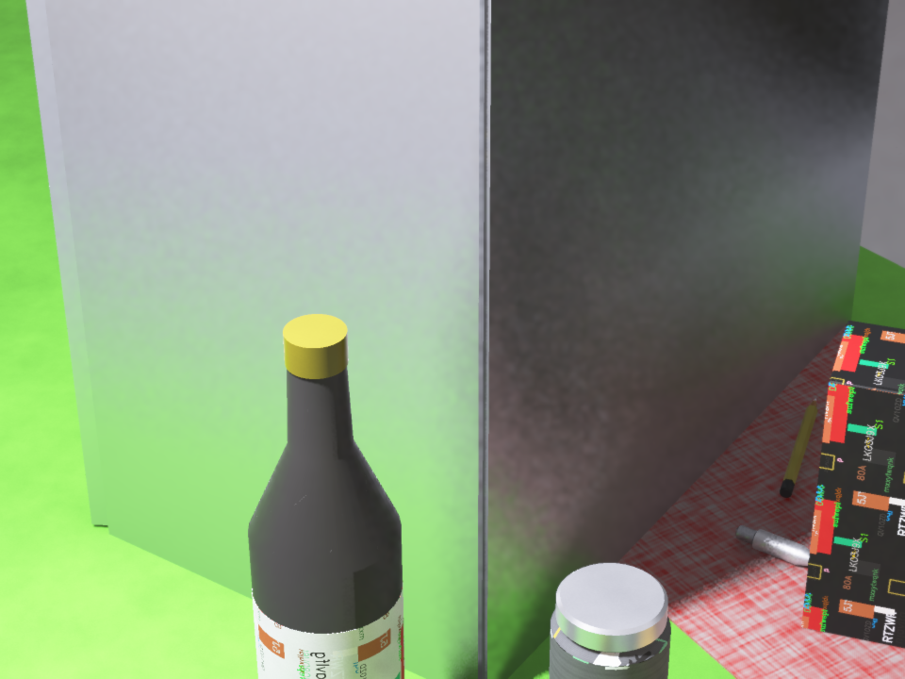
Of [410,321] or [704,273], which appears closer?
[410,321]

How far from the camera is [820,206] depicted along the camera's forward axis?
4.547 feet

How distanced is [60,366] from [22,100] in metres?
0.46

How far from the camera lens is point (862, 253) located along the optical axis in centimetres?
160.1

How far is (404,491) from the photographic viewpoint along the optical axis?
1119 mm

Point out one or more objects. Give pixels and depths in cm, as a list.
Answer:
- pencil (798, 450): 135.9 cm
- jar (610, 625): 101.6 cm

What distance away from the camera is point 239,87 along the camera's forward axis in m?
1.05

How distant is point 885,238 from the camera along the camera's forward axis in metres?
2.87

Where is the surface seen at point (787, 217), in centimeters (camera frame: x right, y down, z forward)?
(22.2, -8.1, 134.0)

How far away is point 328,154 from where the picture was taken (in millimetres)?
1034

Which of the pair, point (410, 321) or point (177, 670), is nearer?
point (410, 321)

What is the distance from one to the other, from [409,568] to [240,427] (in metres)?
0.13

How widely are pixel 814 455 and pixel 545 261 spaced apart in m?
0.38

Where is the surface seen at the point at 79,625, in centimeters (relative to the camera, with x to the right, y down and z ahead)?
(-22.6, 17.3, 122.5)

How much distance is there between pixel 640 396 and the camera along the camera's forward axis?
1.22 m

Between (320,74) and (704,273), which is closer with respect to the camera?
(320,74)

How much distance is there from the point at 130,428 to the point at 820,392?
0.50 meters

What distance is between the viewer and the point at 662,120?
1131mm
